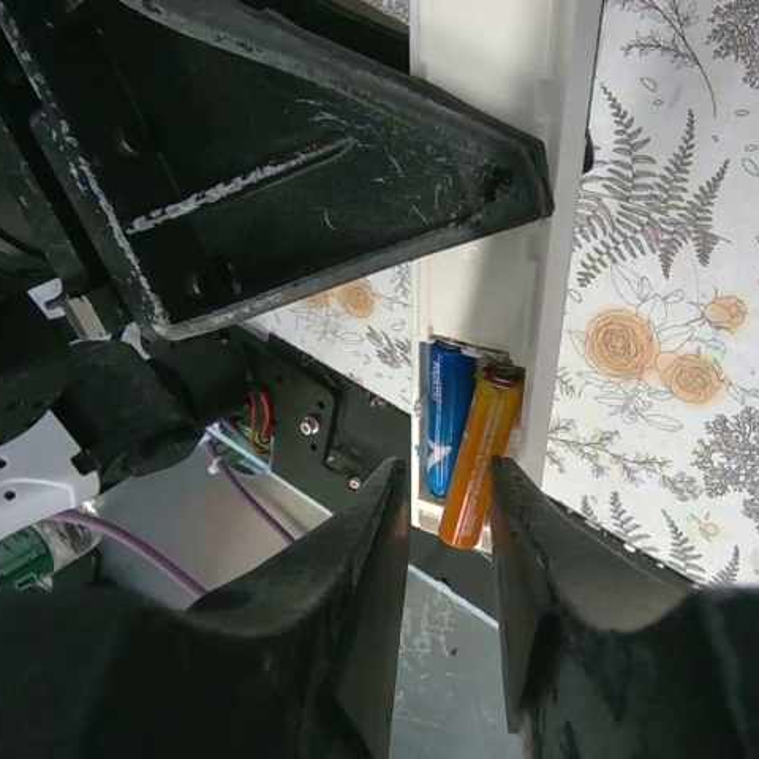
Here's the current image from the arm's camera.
How far ahead of the fingertips is the blue battery near x=453, y=367, measured along the gripper's pointing direction? Roughly is fine. Reply in plain English.

16mm.

How far does the arm still need to advance before the fingertips are even with the orange battery near x=494, y=410? Roughly is fine. Reply in plain English.

9mm forward.

Exercise: find the lateral displacement from the fingertips to the orange battery near x=494, y=410. Roughly is fine. Reply in plain English.

That's 10mm to the right.

